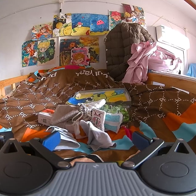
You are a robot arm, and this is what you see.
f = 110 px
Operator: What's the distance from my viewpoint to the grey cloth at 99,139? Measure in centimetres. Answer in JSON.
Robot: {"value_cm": 30.6}
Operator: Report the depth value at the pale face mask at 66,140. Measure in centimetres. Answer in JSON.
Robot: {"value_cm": 30.1}
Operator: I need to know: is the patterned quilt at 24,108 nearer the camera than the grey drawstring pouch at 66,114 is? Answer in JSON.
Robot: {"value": false}
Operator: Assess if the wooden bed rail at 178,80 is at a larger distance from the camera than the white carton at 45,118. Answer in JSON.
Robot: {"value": true}
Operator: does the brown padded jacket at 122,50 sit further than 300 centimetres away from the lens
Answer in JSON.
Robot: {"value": false}
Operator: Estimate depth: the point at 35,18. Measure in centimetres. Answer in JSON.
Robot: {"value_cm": 112.5}
